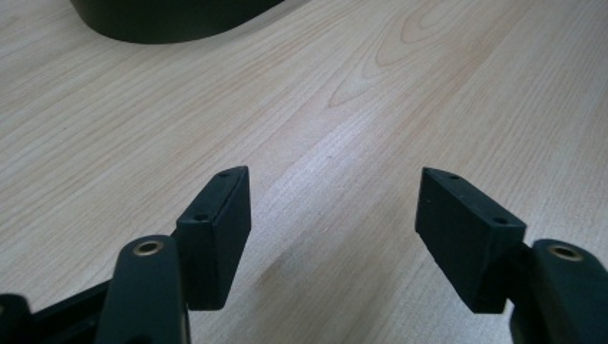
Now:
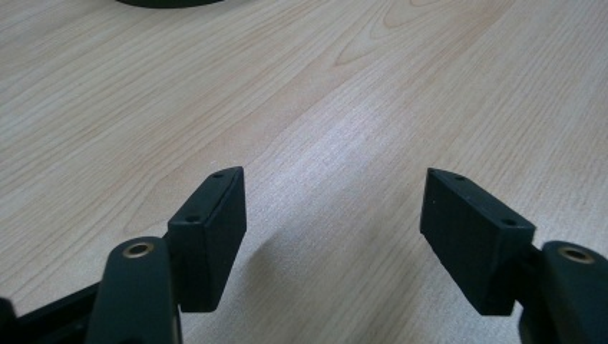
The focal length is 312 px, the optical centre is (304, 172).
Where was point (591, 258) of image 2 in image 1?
on the gripper
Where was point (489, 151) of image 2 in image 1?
hidden
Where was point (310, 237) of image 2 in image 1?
[307, 299]
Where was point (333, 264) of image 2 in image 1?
[331, 329]
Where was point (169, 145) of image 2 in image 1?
[160, 197]
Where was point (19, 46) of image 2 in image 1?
[0, 85]
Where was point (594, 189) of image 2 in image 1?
[588, 241]
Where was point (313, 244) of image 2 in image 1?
[310, 307]
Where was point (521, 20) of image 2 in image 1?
[509, 59]
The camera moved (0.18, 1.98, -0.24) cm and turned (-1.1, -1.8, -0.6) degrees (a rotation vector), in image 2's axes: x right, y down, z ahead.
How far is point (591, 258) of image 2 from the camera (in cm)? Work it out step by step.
In image 1: it moves with the camera, so can't triangulate
Depth ~ 6.1 cm
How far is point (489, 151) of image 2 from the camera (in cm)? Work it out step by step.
In image 1: hidden, so can't triangulate
Depth ~ 13.5 cm
